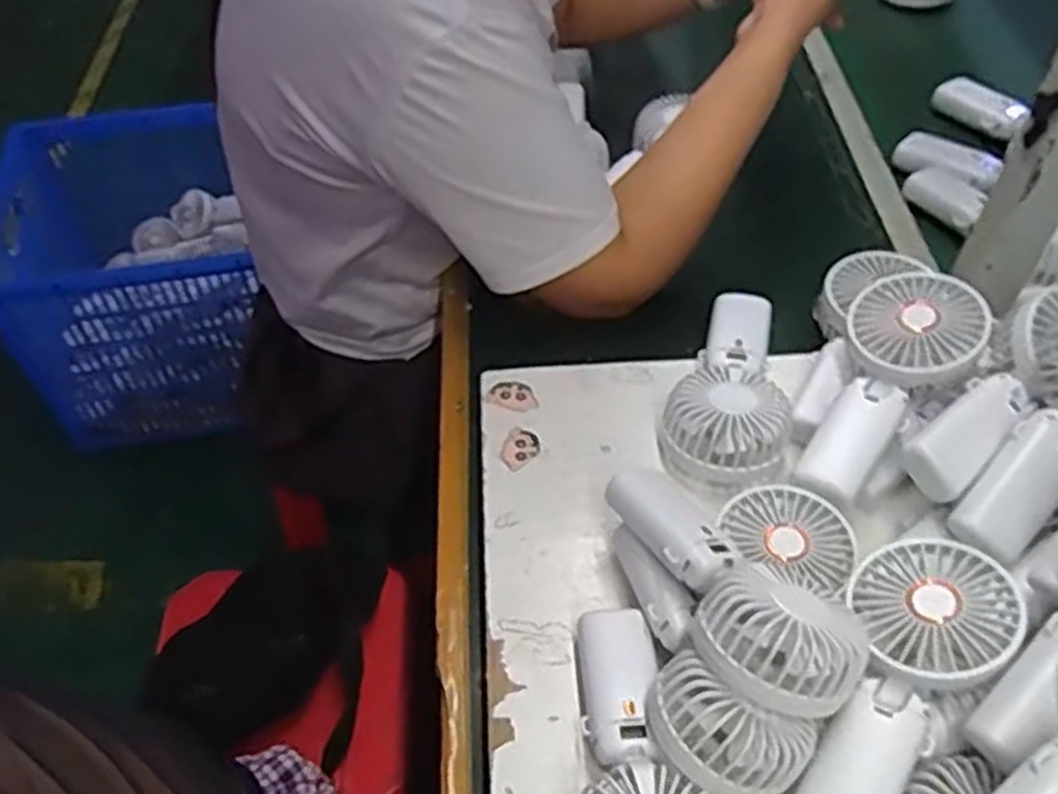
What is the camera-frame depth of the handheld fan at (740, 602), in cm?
47.8
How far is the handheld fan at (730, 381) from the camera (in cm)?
62.3
